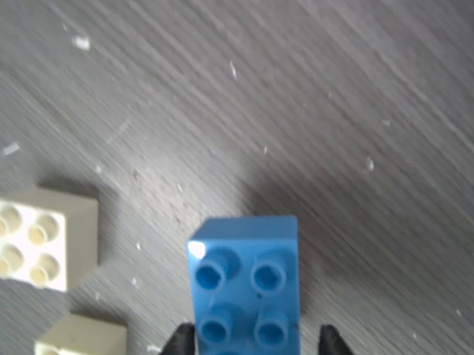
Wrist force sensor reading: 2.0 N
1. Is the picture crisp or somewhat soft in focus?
Somewhat soft
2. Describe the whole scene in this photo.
A blue toy building brick with round studs sits on a dark, wood-grained surface marked with small pale specks, with dark gripper tips showing at the bottom edge. Two cream-coloured studded bricks are partly visible at the lower left.
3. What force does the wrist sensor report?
2.0 N
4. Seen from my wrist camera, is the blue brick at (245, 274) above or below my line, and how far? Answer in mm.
33 up
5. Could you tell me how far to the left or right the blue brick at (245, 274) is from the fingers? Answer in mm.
11 left
